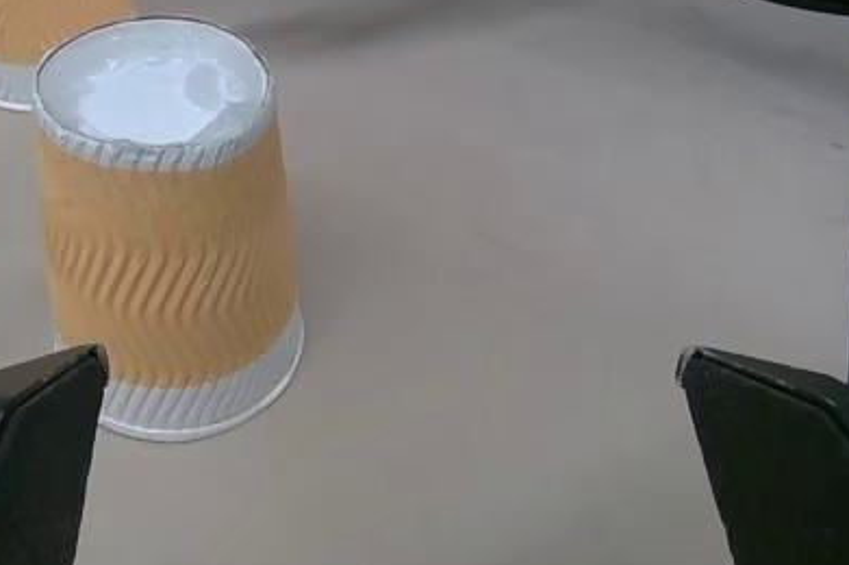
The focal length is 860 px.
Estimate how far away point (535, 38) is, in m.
0.368
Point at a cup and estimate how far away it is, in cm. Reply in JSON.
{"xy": [159, 146], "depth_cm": 17.1}
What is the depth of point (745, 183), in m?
0.314
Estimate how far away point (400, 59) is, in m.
0.349
